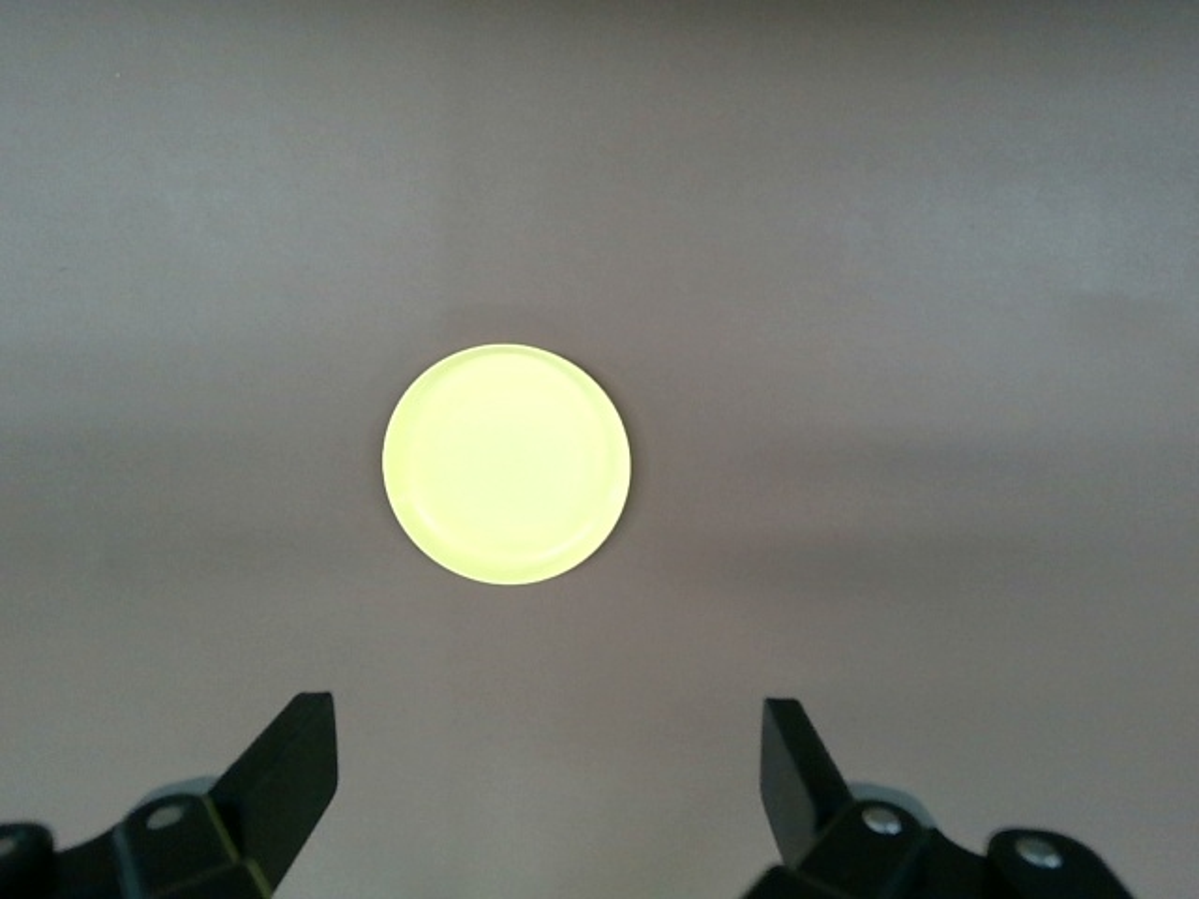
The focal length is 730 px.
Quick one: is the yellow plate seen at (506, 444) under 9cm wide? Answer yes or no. no
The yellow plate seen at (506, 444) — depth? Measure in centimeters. 55.4cm
